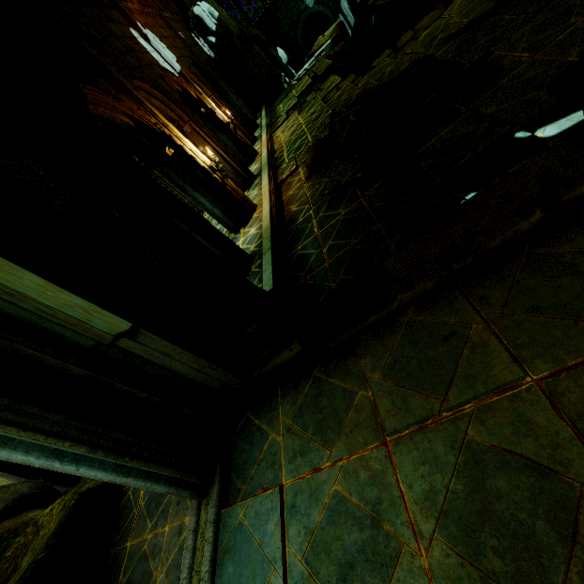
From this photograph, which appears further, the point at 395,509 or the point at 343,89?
the point at 343,89

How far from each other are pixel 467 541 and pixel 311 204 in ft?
23.2

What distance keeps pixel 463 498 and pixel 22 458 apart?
319 centimetres

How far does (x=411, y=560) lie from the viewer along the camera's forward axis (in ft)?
6.06

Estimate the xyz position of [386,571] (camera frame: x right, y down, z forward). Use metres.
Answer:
(0.60, 1.77, 1.90)

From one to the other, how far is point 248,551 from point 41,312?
2.67 m

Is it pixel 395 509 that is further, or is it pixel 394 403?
pixel 394 403

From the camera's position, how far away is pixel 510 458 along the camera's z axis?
1.79m

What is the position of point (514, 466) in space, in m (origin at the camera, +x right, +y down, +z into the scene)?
(1.31, 1.02, 1.76)

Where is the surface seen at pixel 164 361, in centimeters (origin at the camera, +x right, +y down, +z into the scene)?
(-127, 69, 302)

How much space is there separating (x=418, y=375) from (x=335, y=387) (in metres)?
0.85

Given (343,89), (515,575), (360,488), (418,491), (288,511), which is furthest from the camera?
(343,89)

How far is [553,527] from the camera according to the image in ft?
5.02

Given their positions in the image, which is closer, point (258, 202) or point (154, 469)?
point (154, 469)

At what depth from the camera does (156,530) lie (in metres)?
4.44

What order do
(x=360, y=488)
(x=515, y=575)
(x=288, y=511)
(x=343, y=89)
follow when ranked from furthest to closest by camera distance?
1. (x=343, y=89)
2. (x=288, y=511)
3. (x=360, y=488)
4. (x=515, y=575)

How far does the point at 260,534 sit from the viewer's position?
261cm

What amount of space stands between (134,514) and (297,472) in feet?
13.3

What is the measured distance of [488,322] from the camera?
230cm

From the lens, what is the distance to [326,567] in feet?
7.05

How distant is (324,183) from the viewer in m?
7.86

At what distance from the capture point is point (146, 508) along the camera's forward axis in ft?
16.1

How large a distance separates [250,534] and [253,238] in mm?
6800
